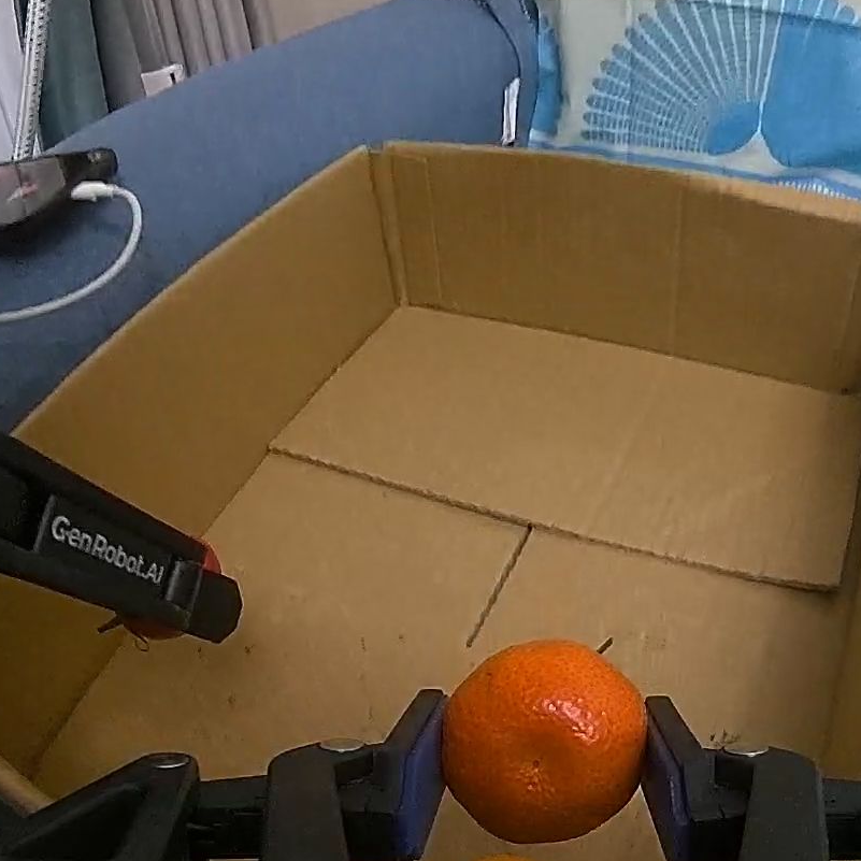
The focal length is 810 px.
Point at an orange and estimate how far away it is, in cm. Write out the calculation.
Pixel: (544, 727)
Edge pixels: (543, 640), (543, 842)
Size in the image = 842 - 640 = 202 px
True size ~ 3.3 cm
Distance = focal length * true size / size in the image = 810 * 3.3 / 202 = 13.2 cm
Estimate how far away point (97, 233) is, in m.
0.30
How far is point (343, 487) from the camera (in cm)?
35.4
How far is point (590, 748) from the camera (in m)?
0.12
